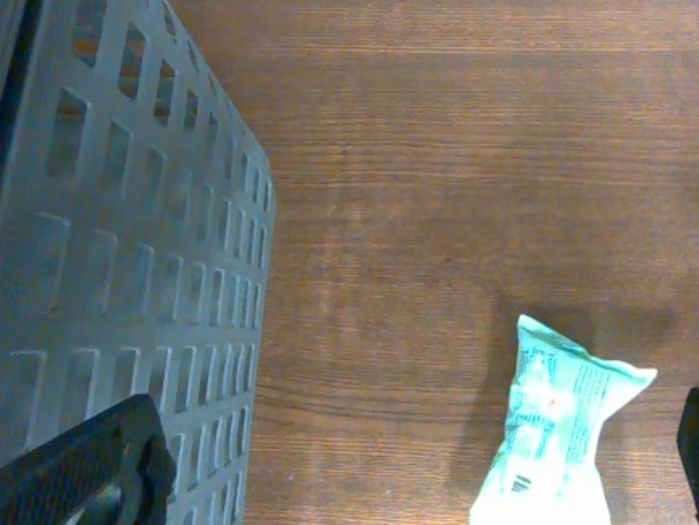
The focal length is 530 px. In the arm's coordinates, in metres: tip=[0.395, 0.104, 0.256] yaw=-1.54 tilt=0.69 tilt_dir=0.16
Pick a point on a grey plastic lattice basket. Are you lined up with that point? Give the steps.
Grey plastic lattice basket: pixel (126, 260)
Spot straight below the gripper: (463, 376)
Error right in the image ≈ -0.108 m
Error up in the image ≈ 0.042 m
Image right, in the arm's axes = (cos(yaw), sin(yaw)) = (cos(-1.54), sin(-1.54)) = (0.031, -1.000)
Image up, in the arm's axes = (-sin(yaw), cos(yaw)) = (1.000, 0.031)
Move = error right × image right + error up × image up = -0.108 × (0.031, -1.000) + 0.042 × (1.000, 0.031) = (0.039, 0.109) m
Goal = tip + move = (0.395, 0.104) + (0.039, 0.109) = (0.434, 0.213) m
Length of the move = √(0.039² + 0.109²) = 0.116 m
Lined up (within 0.02 m)? 0.116 ≥ 0.02, so no
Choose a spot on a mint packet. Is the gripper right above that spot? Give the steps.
Mint packet: pixel (572, 388)
Spot straight below the gripper: (463, 376)
Error right in the image ≈ 0.065 m
Error up in the image ≈ -0.005 m
Image right, in the arm's axes = (cos(yaw), sin(yaw)) = (cos(-1.54), sin(-1.54)) = (0.031, -1.000)
Image up, in the arm's axes = (-sin(yaw), cos(yaw)) = (1.000, 0.031)
Move = error right × image right + error up × image up = 0.065 × (0.031, -1.000) + (-0.005) × (1.000, 0.031) = (-0.003, -0.065) m
Goal = tip + move = (0.395, 0.104) + (-0.003, -0.065) = (0.392, 0.039) m
Length of the move = √((-0.003)² + (-0.065)²) = 0.065 m
Lined up (within 0.02 m)? 0.065 ≥ 0.02, so no
